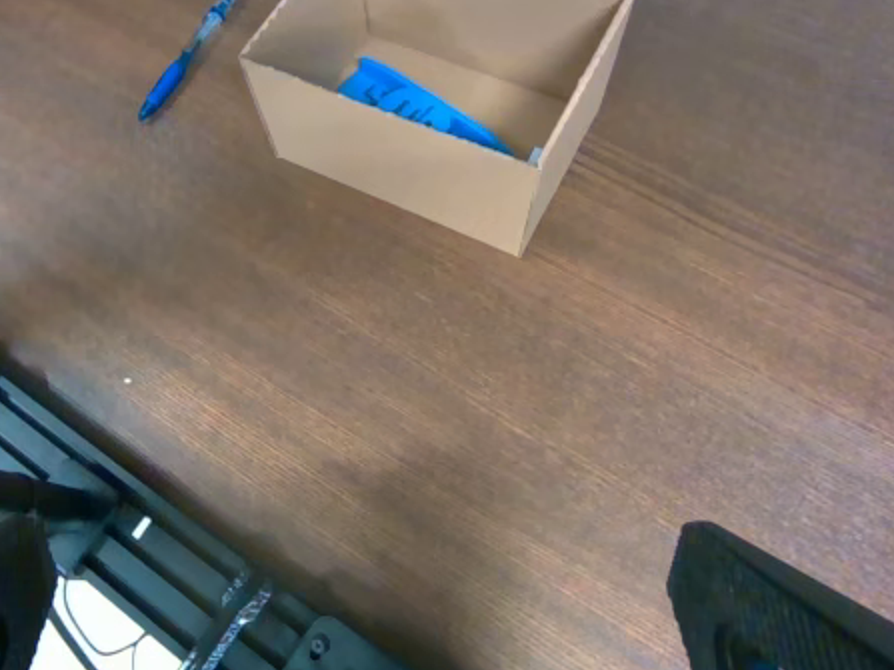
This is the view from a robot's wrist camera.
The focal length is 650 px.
Input: gripper-frame offset to the box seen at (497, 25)? A rough figure will do.
Output: right: 0.09 m, up: 0.06 m, forward: 0.41 m
